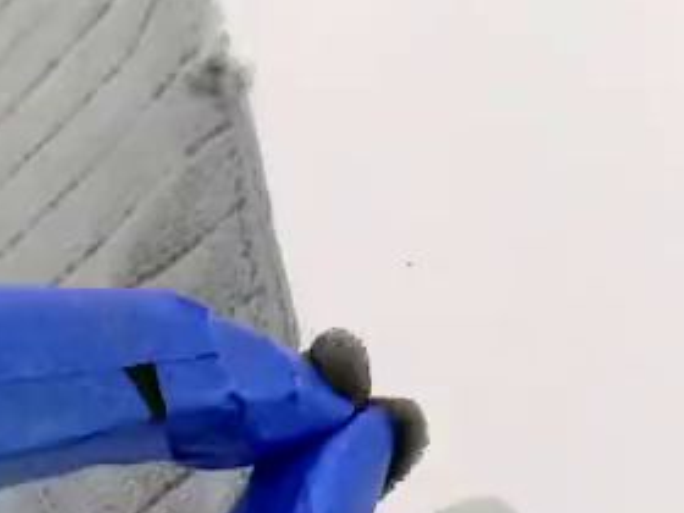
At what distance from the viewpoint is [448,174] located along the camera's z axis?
7.87 inches

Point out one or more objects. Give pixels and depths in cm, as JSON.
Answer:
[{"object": "towel", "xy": [37, 189], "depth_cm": 30.5}]

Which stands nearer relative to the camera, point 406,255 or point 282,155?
point 406,255

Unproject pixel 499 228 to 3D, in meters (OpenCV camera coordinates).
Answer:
(0.027, -0.005, 0.186)

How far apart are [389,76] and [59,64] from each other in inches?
5.43

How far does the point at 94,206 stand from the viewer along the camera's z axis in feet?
0.92

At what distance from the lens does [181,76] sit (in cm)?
27.6

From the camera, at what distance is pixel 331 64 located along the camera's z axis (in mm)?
239

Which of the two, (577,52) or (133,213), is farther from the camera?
(133,213)

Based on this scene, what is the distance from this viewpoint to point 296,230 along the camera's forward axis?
0.22m

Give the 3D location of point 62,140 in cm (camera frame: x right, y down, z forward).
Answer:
(-7.4, -3.1, 30.7)

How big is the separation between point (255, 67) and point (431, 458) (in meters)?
0.12

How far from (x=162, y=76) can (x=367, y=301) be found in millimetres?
109

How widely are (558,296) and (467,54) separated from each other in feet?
0.20

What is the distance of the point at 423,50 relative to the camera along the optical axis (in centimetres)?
21.9

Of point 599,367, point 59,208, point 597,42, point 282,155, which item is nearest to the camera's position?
point 599,367

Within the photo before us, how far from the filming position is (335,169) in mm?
223

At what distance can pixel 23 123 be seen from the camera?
1.080ft
